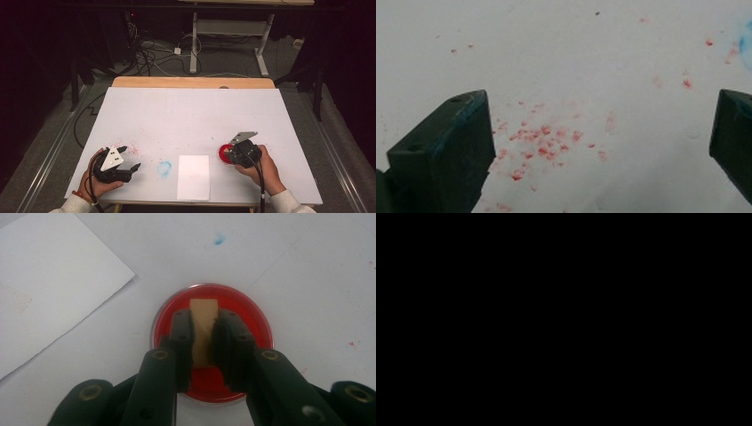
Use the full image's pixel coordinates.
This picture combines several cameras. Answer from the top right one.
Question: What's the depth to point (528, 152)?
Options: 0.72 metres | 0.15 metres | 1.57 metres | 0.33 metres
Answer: 0.15 metres

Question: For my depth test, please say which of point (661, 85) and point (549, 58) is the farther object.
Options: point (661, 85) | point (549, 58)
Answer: point (549, 58)

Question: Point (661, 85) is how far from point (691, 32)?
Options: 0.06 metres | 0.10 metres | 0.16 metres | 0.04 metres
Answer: 0.04 metres

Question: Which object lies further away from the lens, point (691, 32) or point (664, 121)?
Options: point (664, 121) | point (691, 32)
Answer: point (691, 32)

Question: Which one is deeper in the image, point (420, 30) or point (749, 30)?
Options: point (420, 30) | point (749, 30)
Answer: point (420, 30)

